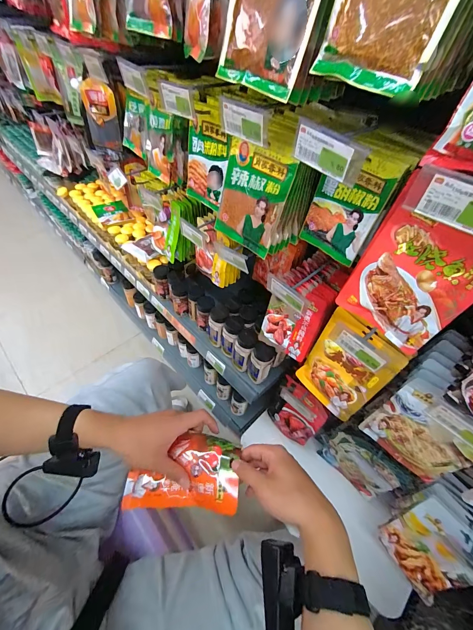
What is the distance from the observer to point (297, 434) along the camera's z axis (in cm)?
85.4

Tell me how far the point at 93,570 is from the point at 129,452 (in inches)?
8.31

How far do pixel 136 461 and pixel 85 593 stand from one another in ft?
0.622

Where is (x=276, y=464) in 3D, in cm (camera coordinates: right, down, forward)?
(5.1, 19.0, 33.6)

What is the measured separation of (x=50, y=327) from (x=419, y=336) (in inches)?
93.62

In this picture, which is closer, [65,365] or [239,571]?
[239,571]

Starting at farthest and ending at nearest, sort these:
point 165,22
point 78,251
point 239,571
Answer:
point 78,251
point 165,22
point 239,571

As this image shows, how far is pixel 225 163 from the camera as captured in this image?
0.561 meters

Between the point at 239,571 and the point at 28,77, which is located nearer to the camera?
the point at 239,571

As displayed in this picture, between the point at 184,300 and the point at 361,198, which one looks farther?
the point at 184,300

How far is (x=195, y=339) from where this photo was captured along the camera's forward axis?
2.983 ft

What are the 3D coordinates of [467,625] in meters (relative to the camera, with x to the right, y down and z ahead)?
(0.485, 0.655, 0.561)

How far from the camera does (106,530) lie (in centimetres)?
46.4

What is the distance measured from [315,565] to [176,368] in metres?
0.876

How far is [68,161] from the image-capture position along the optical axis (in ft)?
3.973

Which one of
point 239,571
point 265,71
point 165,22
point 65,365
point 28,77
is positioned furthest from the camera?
point 65,365

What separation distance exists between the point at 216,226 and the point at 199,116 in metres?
0.216

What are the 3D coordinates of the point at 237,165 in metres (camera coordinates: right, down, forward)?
(0.001, -0.283, 0.504)

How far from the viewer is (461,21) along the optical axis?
0.807 feet

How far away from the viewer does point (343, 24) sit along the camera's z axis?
285 mm

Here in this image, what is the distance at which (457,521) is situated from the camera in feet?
1.914

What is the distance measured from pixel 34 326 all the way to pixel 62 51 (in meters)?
2.098

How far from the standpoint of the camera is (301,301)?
500 mm
